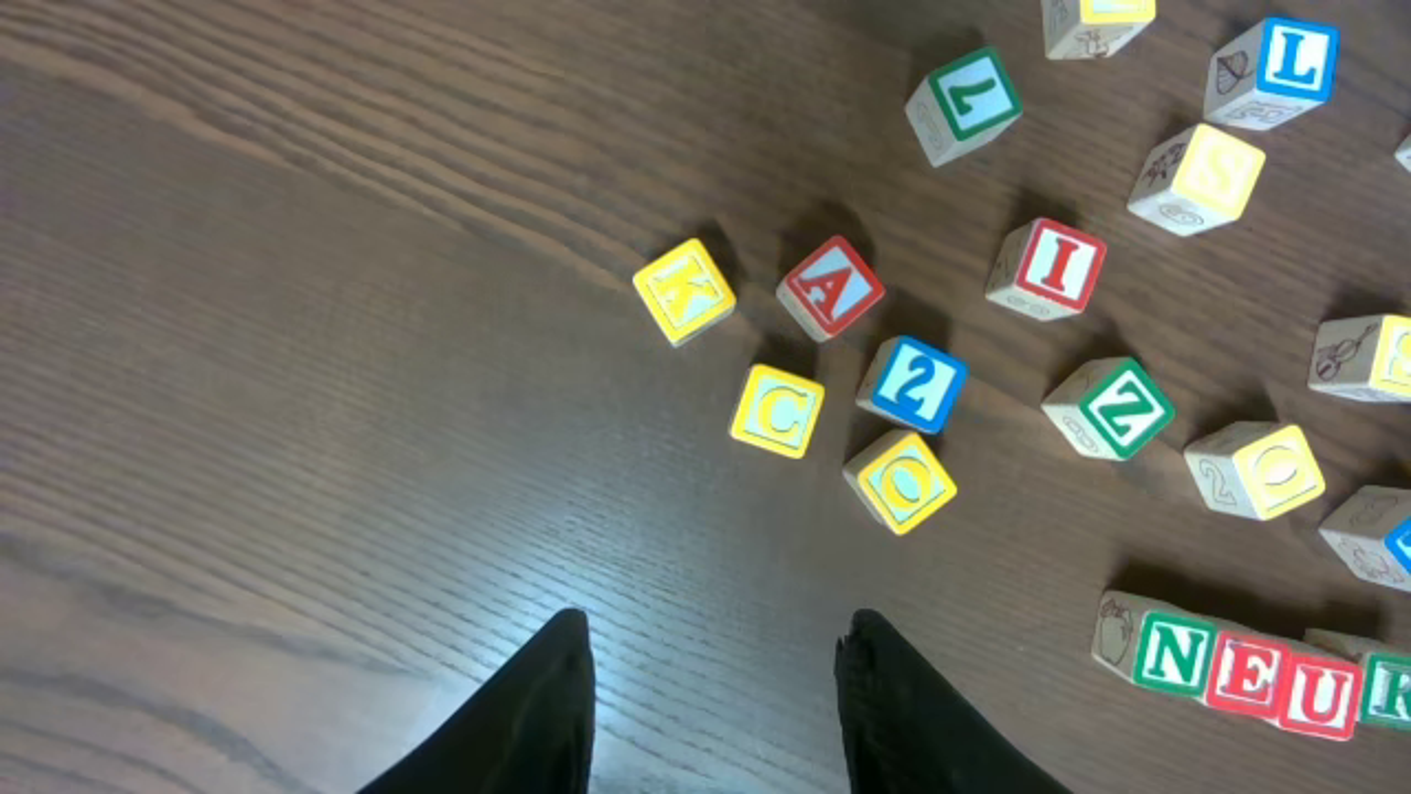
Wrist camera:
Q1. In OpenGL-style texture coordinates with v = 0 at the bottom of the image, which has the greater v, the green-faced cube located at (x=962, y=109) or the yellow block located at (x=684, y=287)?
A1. The green-faced cube

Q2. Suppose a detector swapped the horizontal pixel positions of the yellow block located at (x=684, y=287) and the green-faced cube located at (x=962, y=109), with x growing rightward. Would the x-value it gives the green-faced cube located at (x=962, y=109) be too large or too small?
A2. Too small

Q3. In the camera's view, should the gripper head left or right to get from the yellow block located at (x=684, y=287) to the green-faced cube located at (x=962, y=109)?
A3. Right

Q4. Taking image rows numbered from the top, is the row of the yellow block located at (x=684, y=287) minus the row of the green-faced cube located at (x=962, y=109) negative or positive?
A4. Positive

